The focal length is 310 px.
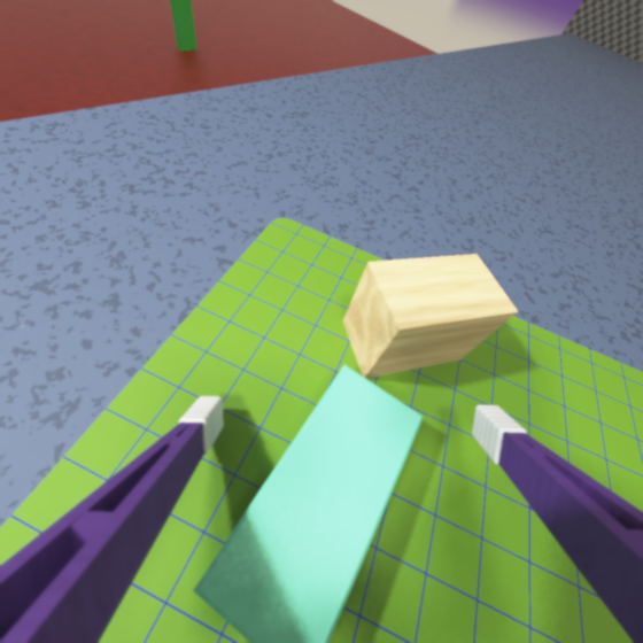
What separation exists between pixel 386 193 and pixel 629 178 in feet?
1.012

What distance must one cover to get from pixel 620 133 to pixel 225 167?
53.2 cm

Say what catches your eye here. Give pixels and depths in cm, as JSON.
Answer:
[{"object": "block", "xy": [314, 518], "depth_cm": 9.0}]

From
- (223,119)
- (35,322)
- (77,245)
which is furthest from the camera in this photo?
(223,119)

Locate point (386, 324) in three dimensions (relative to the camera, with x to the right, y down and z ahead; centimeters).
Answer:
(2.4, 0.1, 11.5)

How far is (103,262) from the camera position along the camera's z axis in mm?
151

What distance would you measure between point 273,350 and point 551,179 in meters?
0.324

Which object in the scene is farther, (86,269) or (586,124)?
(586,124)

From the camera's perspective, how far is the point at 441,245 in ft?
0.681

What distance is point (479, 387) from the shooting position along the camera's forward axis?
15.0 cm

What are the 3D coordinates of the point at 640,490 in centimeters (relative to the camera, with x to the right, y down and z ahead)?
(13.9, 7.4, 13.5)

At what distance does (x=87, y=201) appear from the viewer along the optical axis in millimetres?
171

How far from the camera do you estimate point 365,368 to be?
0.451 feet

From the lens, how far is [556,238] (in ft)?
0.784

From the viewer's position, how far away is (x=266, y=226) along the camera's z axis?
18.6 centimetres

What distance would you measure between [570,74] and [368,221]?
664 millimetres

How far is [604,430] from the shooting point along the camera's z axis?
0.149 metres

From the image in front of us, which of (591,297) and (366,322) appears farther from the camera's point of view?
(591,297)
